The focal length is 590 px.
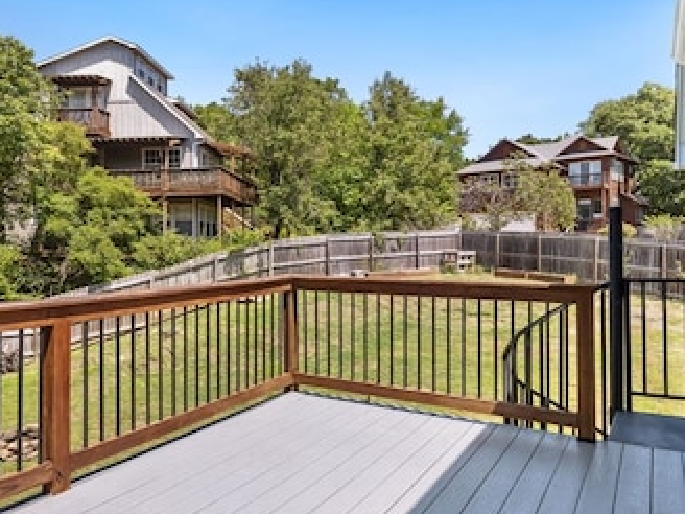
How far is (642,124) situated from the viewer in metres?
32.7

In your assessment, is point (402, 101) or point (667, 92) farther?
point (667, 92)

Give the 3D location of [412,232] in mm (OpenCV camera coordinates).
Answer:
(2017, -723, 17761)

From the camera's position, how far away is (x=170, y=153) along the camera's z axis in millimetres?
19433

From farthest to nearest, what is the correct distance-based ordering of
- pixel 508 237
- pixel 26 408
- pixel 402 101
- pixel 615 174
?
pixel 615 174 > pixel 402 101 > pixel 508 237 > pixel 26 408

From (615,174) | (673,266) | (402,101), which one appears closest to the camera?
(673,266)

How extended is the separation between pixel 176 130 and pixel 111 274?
25.6 ft

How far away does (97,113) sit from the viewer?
1866cm

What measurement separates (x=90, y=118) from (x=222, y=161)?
474 centimetres

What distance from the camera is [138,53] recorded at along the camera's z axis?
19.9 meters

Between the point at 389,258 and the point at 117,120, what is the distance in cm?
1045

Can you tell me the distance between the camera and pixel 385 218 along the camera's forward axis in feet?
64.1

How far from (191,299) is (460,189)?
23507mm

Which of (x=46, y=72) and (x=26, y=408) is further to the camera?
(x=46, y=72)

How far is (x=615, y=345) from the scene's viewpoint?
3938 mm

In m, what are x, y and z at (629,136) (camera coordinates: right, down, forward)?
(15.41, -6.52, 33.10)

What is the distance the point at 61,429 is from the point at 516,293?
249 cm

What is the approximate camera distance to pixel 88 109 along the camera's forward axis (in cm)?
1846

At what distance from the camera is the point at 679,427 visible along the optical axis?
3.58 m

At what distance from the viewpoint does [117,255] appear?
13284 millimetres

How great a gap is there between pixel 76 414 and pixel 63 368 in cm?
571

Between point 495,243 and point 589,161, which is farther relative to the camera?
point 589,161

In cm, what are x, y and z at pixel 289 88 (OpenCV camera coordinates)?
(-177, -535, 1863)
